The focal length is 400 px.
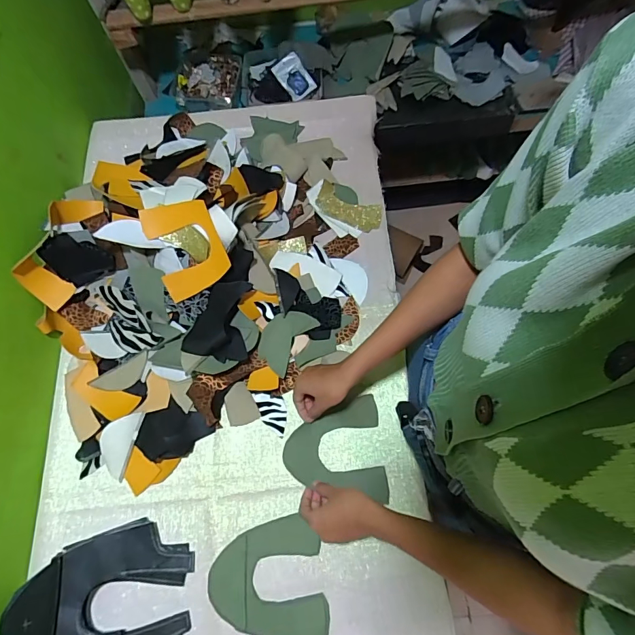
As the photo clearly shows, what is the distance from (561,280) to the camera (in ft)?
0.75

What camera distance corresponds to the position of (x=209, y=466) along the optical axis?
0.63 metres

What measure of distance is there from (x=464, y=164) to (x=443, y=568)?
4.064ft

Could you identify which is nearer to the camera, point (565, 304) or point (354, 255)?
point (565, 304)

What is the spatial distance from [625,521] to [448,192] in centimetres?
145.1

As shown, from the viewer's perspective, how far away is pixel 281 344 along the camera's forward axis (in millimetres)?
670

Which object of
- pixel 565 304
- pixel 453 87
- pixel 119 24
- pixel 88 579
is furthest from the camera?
pixel 453 87

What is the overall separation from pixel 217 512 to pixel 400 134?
901 millimetres

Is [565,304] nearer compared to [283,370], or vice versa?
[565,304]

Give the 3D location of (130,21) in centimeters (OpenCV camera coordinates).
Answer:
(-38.7, -61.2, 82.1)

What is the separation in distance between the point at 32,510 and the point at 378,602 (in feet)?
1.71

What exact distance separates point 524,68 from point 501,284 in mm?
1001

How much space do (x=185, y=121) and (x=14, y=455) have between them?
67.6 centimetres

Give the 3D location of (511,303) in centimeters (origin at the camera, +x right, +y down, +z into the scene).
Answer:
(13.1, -0.9, 26.7)

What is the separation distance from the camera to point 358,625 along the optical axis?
54.2 centimetres

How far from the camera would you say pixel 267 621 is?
0.55 meters

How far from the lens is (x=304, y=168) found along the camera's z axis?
0.79 metres

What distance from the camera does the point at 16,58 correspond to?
664mm

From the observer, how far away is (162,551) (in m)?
0.58

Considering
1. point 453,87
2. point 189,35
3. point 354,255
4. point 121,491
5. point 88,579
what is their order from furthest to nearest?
point 189,35 → point 453,87 → point 354,255 → point 121,491 → point 88,579

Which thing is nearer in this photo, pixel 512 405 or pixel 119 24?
pixel 512 405

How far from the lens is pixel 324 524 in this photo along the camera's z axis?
19.78 inches

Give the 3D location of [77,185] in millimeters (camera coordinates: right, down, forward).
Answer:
(-470, -258, 778)
